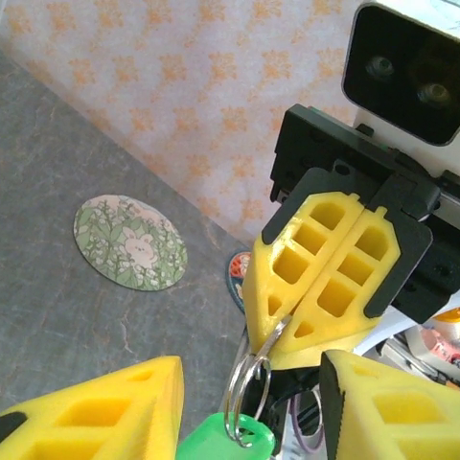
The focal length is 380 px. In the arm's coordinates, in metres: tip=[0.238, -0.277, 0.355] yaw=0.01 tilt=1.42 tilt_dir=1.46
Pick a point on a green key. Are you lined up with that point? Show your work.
Green key: at (214, 438)
Spot straight below the gripper: below the picture
Offset right in the picture ≈ 0.010 m
Offset up in the picture ≈ -0.003 m
Picture right, in the arm's axes = (cos(yaw), sin(yaw)) = (cos(0.01), sin(0.01)) = (1.000, 0.010)
Picture up, in the arm's axes = (-sin(yaw), cos(yaw)) = (-0.010, 1.000)
Move = offset right · picture right + offset up · picture up = 0.010 · (1.000, 0.010) + (-0.003) · (-0.010, 1.000) = (0.010, -0.003) m
Goal = tip + move = (0.238, -0.277) + (0.010, -0.003) = (0.248, -0.280) m
Distance to move = √(0.010² + (-0.003)²) = 0.010 m
Lined up (within 0.02 m)? 0.010 < 0.02, so yes
